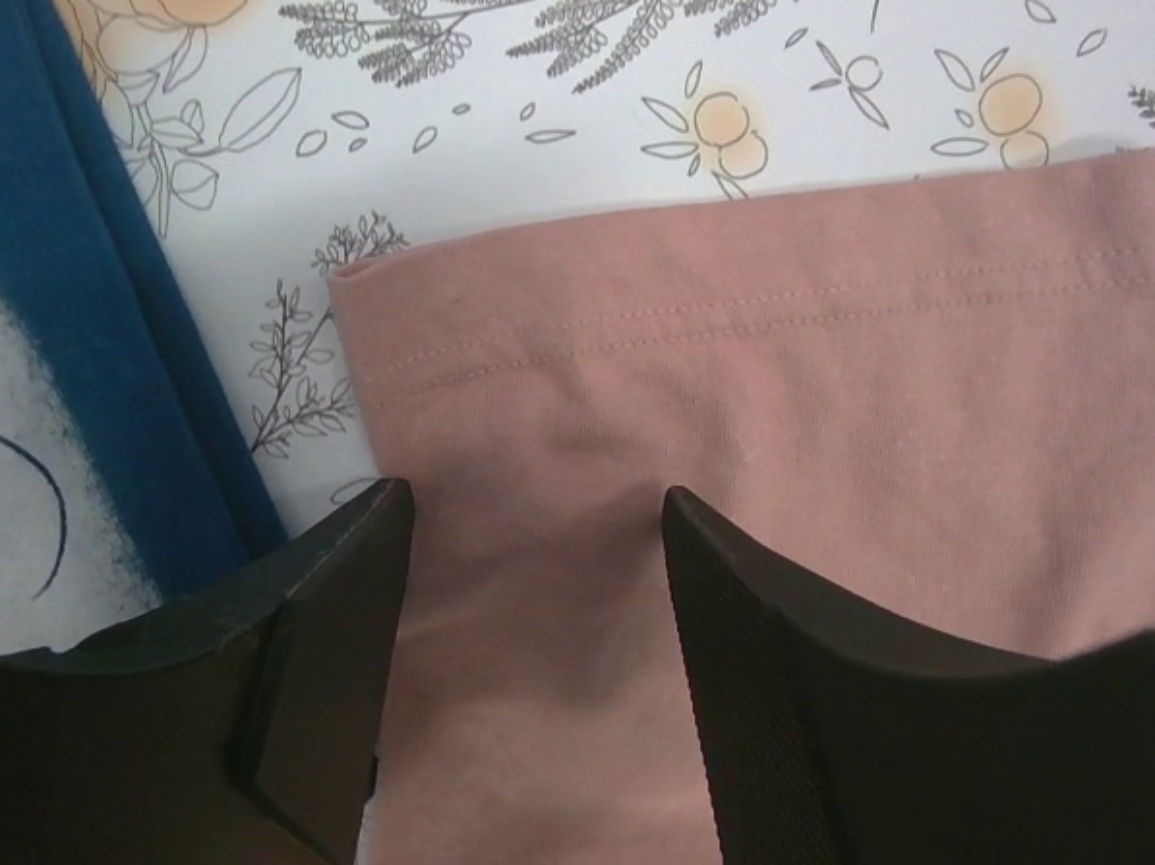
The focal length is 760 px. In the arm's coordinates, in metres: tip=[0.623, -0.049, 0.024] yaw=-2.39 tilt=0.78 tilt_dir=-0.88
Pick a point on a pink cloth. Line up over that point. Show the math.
Pink cloth: at (912, 380)
Spot straight below the gripper: (531, 499)
Error right in the picture ≈ 0.076 m
Error up in the picture ≈ 0.023 m
Picture right, in the arm's axes = (cos(yaw), sin(yaw)) = (cos(-2.39), sin(-2.39)) = (-0.731, -0.683)
Picture up, in the arm's axes = (-sin(yaw), cos(yaw)) = (0.683, -0.731)
Move = error right × picture right + error up × picture up = 0.076 × (-0.731, -0.683) + 0.023 × (0.683, -0.731) = (-0.040, -0.069) m
Goal = tip + move = (0.623, -0.049) + (-0.040, -0.069) = (0.583, -0.118) m
Distance to move = √((-0.040)² + (-0.069)²) = 0.080 m
Already lined up (within 0.02 m)? 0.080 ≥ 0.02, so no
